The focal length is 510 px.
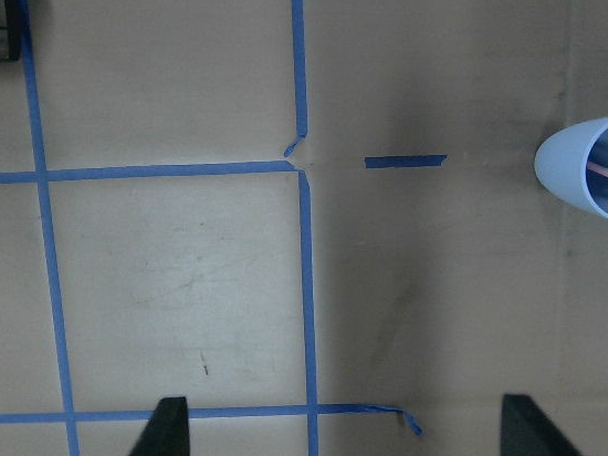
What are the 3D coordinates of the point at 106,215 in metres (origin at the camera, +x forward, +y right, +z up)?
(0.477, -0.183, 0.012)

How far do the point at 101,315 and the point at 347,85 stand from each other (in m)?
0.32

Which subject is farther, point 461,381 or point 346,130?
point 461,381

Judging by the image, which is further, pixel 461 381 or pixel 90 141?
pixel 461 381

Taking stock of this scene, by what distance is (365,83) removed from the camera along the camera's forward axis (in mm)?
453

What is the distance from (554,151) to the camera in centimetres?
41.8

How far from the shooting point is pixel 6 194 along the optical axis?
1.557 ft

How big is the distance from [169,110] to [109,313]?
7.94 inches

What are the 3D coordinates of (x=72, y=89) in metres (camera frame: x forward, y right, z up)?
(0.457, -0.207, 0.124)

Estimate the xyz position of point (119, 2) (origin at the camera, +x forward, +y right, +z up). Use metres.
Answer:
(0.444, -0.160, 0.196)

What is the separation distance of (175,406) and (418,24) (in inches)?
15.82

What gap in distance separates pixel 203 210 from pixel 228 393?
182 mm

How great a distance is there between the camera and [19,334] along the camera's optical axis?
0.50 metres

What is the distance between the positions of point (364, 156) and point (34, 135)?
0.982ft

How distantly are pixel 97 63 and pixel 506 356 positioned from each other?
46.7cm

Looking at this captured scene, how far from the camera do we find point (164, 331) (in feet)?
1.63

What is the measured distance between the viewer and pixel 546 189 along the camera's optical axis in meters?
0.47

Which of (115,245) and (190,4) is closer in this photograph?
(190,4)

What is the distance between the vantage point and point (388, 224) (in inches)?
18.69

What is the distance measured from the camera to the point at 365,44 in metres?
0.45

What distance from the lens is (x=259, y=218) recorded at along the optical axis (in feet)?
1.56
